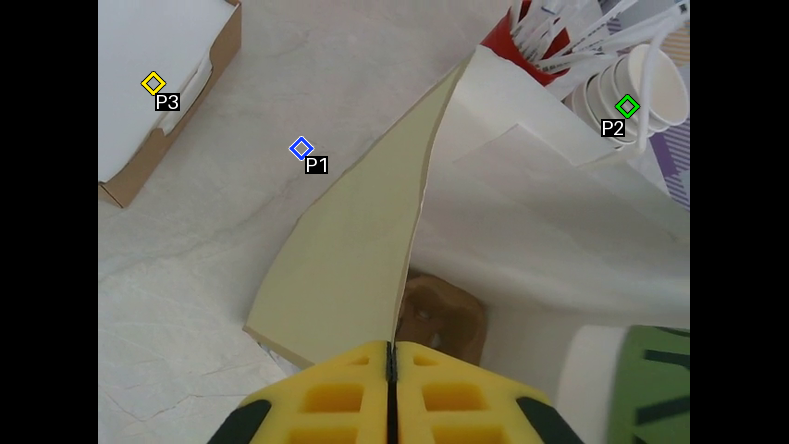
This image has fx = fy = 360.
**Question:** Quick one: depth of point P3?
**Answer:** 290 millimeters

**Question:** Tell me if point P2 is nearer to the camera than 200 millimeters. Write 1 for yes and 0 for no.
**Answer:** 0

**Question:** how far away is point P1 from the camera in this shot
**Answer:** 381 millimeters

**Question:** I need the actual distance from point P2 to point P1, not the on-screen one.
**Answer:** 326 millimeters

